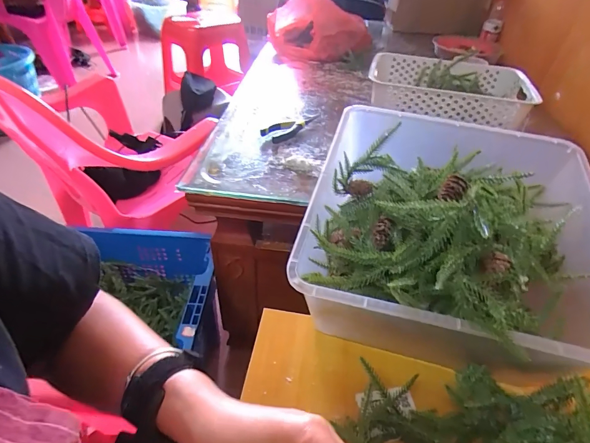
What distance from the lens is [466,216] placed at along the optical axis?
31.5 centimetres

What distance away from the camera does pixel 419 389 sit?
0.392 m

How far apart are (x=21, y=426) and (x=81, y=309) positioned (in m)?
0.117

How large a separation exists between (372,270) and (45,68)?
2789 millimetres

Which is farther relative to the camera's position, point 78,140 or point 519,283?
point 78,140

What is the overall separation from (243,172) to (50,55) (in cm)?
227.2

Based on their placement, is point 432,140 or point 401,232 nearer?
point 401,232

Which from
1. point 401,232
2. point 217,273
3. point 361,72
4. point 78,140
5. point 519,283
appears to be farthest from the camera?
point 361,72

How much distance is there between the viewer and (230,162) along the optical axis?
0.656 metres

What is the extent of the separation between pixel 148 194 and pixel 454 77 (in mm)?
875

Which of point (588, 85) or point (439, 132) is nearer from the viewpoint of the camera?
point (439, 132)

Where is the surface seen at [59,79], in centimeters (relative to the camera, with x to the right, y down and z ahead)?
(-149.8, -90.2, 225.8)

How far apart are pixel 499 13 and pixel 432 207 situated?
150.5 centimetres

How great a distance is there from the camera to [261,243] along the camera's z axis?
69.3cm

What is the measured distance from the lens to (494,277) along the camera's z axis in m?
0.292

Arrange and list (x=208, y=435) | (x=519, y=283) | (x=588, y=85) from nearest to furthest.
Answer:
(x=208, y=435)
(x=519, y=283)
(x=588, y=85)

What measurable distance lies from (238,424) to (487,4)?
69.55 inches

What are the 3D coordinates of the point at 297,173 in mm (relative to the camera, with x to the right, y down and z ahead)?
(4, -86, 629)

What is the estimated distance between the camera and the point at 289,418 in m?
0.198

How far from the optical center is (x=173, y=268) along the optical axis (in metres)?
0.904

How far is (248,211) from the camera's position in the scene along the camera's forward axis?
60.8 cm

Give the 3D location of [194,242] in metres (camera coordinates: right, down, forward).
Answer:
(-0.242, 0.051, 0.850)

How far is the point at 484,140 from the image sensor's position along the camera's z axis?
0.480 metres
